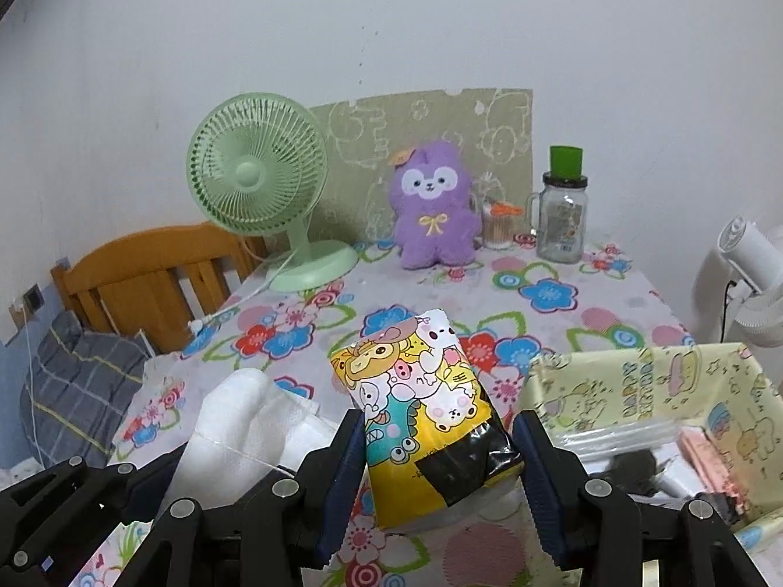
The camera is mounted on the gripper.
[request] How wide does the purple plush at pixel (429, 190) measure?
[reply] About 13 centimetres, judging by the image.
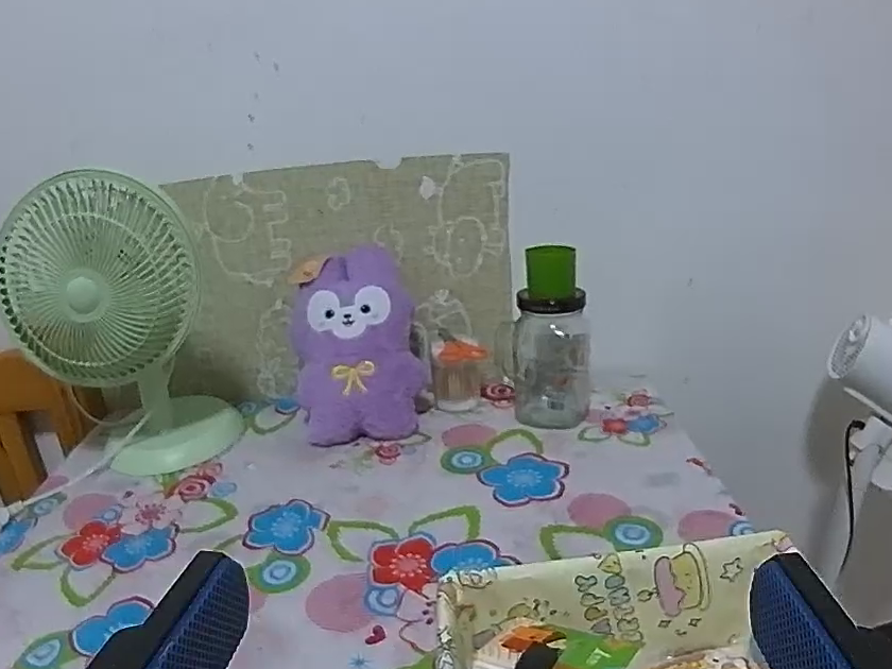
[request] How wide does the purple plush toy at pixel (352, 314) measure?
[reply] About 12 centimetres, judging by the image.
